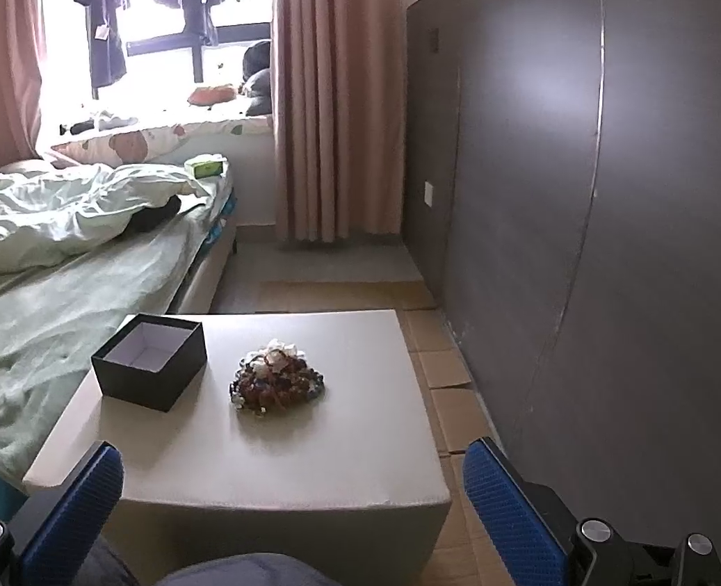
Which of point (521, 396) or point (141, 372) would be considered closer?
point (141, 372)

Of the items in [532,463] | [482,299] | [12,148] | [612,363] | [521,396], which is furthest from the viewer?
[12,148]

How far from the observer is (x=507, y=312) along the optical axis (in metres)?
1.03

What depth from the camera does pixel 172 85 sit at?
8.165 feet

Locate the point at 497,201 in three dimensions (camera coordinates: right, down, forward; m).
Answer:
(0.360, -0.237, 1.057)

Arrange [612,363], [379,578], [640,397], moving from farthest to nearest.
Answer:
1. [612,363]
2. [640,397]
3. [379,578]

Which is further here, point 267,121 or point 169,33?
point 169,33

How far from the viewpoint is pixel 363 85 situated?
5.779ft

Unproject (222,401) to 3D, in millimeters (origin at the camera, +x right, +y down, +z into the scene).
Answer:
(-161, 128, 473)

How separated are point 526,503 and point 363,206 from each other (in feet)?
6.56

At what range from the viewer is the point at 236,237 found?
6.887ft

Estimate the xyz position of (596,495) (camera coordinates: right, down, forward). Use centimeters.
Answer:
(42.2, 32.9, 59.2)

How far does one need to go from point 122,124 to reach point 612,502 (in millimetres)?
2620

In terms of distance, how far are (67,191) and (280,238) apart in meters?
1.02

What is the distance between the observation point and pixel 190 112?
2.13 metres

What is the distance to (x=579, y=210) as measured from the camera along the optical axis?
0.70m

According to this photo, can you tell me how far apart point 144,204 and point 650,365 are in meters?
1.14

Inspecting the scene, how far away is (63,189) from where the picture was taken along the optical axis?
1.22 meters

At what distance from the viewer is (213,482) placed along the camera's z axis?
1.183 ft

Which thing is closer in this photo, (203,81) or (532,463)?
(532,463)

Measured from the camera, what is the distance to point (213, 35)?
2131mm

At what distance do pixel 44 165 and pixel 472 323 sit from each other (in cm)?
197.1

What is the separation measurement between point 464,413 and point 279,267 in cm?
110.1
